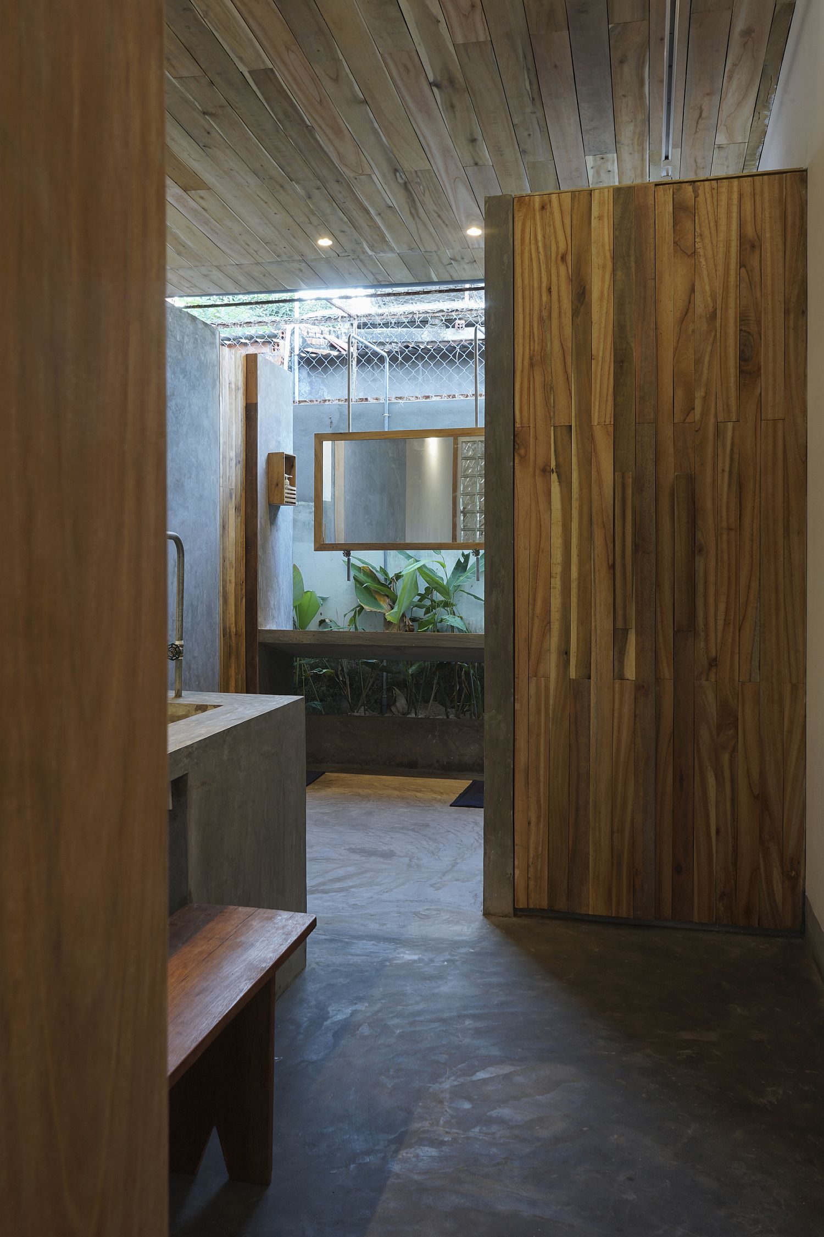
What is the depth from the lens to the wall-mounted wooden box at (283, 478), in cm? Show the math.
Edges: (281, 451), (282, 505)
True size across the view ≈ 31.9 cm
Apparent size = sqrt((282 - 281)^2 + (505 - 451)^2) = 54 px
Focal length ≈ 940 px
Distance = focal length * true size / apparent size = 940 * 31.9 / 54 = 555.3 cm
